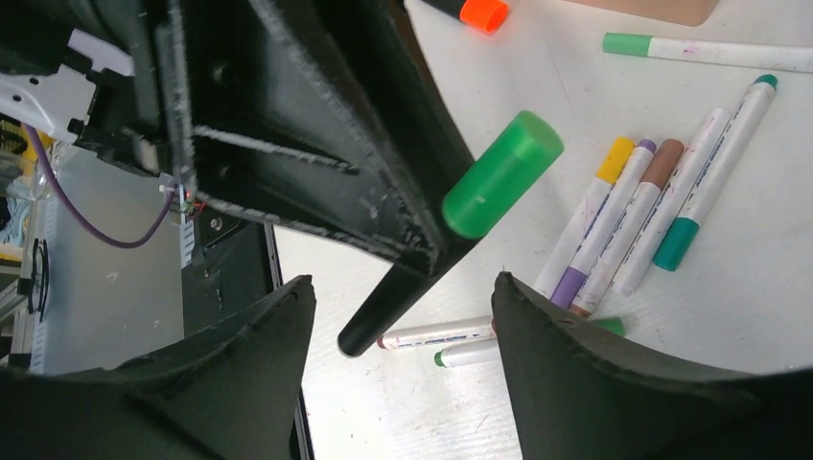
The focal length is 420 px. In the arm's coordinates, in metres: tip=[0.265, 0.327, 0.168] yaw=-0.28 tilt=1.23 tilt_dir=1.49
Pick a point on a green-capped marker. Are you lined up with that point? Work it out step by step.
Green-capped marker: at (526, 149)
Spot straight below the gripper: (403, 283)
Gap right in the picture ≈ 0.055 m
Gap up in the picture ≈ 0.021 m
Picture right, in the arm's axes = (cos(yaw), sin(yaw)) = (cos(-0.28), sin(-0.28)) = (0.961, -0.276)
Picture up, in the arm's axes = (-sin(yaw), cos(yaw)) = (0.276, 0.961)
Move = gap right × picture right + gap up × picture up = 0.055 × (0.961, -0.276) + 0.021 × (0.276, 0.961) = (0.059, 0.005) m
Target = tip + move = (0.265, 0.327) + (0.059, 0.005) = (0.324, 0.332) m
Length of the move = √(0.059² + 0.005²) = 0.059 m
Lined up (within 0.02 m)? 0.059 ≥ 0.02, so no
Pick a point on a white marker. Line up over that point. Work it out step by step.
White marker: at (636, 263)
Spot straight below the gripper: (403, 283)
Gap right in the picture ≈ 0.074 m
Gap up in the picture ≈ 0.026 m
Picture right, in the arm's axes = (cos(yaw), sin(yaw)) = (cos(-0.28), sin(-0.28)) = (0.961, -0.276)
Picture up, in the arm's axes = (-sin(yaw), cos(yaw)) = (0.276, 0.961)
Move = gap right × picture right + gap up × picture up = 0.074 × (0.961, -0.276) + 0.026 × (0.276, 0.961) = (0.078, 0.005) m
Target = tip + move = (0.265, 0.327) + (0.078, 0.005) = (0.343, 0.332) m
Length of the move = √(0.078² + 0.005²) = 0.078 m
Already lined up (within 0.02 m)? 0.078 ≥ 0.02, so no
